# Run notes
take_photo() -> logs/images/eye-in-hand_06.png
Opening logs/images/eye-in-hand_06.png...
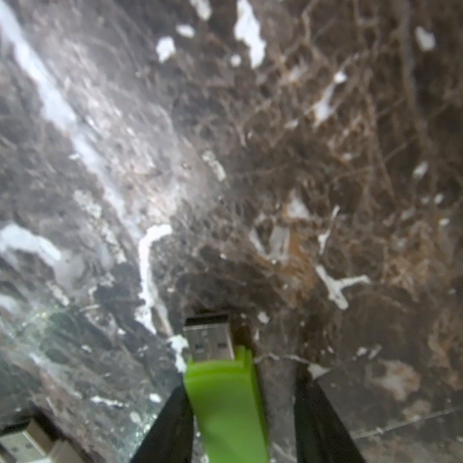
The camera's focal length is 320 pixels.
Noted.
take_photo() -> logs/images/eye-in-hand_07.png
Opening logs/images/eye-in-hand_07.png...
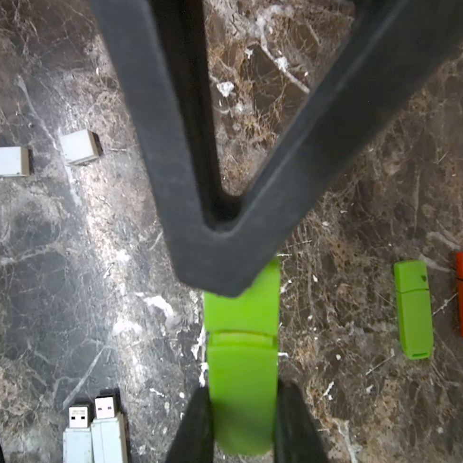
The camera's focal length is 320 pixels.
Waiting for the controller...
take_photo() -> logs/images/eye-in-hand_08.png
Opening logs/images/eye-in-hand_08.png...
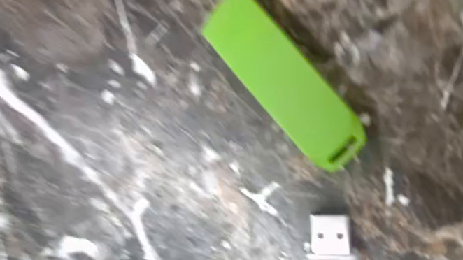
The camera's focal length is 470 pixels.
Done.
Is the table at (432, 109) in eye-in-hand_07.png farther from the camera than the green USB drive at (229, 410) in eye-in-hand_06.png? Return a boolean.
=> True
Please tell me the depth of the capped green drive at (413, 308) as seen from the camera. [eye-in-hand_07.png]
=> Around 20.4 cm.
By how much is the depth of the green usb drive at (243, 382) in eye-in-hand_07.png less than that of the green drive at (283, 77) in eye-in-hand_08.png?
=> 5.5 cm.
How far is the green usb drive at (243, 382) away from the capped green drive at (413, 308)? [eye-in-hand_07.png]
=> Around 16.3 cm.
